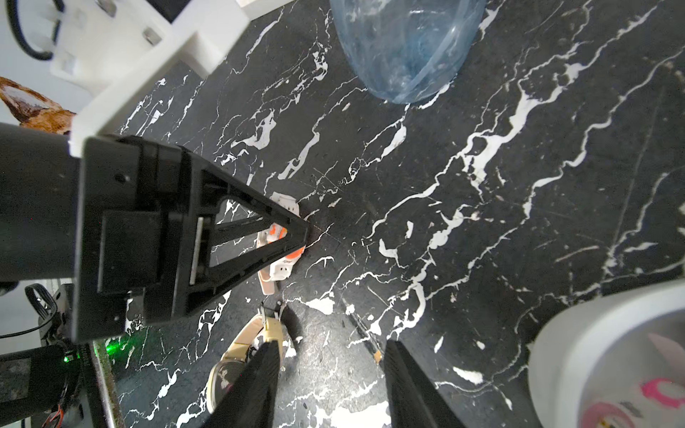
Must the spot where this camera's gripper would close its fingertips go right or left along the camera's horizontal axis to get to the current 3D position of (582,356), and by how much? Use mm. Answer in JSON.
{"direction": "right", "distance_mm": 79}

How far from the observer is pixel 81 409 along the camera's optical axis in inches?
9.77

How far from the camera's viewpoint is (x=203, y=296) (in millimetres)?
92

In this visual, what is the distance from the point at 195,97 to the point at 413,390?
334 millimetres

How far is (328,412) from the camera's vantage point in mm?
166

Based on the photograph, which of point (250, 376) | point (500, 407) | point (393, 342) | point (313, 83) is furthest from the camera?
point (313, 83)

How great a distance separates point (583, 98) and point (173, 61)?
0.707 feet

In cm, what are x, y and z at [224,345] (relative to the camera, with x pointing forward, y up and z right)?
(20.8, -10.4, -9.4)

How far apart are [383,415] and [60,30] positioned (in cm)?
22.3

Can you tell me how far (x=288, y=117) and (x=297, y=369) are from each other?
19.9 centimetres

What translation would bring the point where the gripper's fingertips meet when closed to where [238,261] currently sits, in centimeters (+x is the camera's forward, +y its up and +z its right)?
(1.0, 3.2, -4.3)

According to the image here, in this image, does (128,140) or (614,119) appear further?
(614,119)

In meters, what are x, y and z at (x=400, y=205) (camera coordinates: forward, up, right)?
(0.173, 0.007, 0.048)

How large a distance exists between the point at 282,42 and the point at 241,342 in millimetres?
265

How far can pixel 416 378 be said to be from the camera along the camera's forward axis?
0.073 metres

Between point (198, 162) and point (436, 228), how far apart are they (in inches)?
5.58

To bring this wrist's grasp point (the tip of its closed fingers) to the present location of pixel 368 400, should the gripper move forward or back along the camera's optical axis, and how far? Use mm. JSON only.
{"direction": "forward", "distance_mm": 63}

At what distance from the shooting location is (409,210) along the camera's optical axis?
16.9 cm

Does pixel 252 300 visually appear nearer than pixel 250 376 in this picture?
No

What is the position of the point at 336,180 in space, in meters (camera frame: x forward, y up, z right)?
(0.195, 0.027, 0.002)

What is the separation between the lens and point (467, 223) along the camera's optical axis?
154mm

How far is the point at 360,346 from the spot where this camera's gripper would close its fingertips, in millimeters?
80

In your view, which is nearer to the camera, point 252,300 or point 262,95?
point 252,300

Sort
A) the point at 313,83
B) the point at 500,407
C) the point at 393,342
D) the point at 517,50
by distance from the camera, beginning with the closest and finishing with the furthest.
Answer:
1. the point at 393,342
2. the point at 500,407
3. the point at 517,50
4. the point at 313,83

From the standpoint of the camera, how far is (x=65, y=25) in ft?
0.245

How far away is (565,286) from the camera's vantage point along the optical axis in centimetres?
13.2

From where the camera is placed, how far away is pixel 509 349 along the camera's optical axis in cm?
13.6
